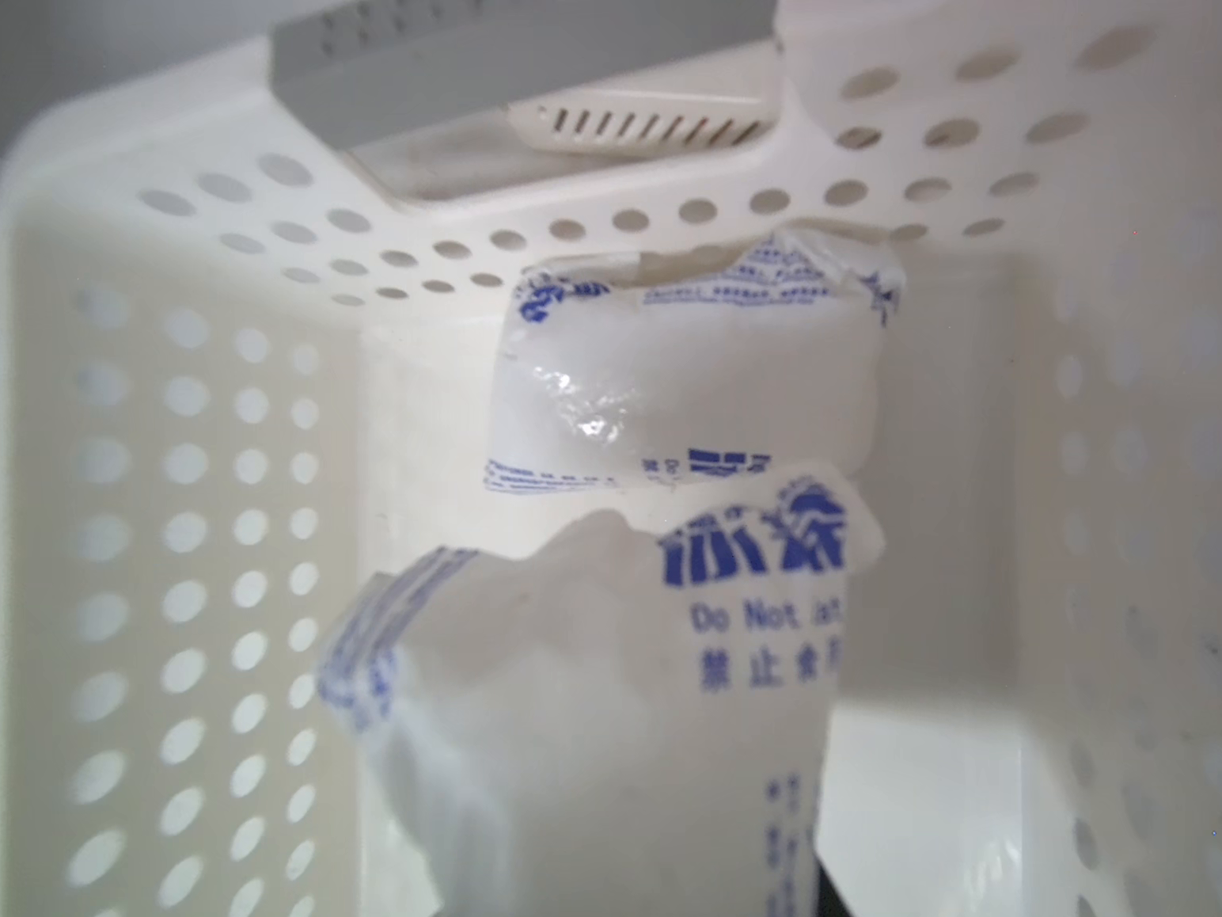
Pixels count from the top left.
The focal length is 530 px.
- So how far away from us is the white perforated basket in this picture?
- roughly 10.3 centimetres
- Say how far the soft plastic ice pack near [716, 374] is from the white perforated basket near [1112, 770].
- roughly 10.5 centimetres
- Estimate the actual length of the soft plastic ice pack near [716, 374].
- roughly 8.1 centimetres
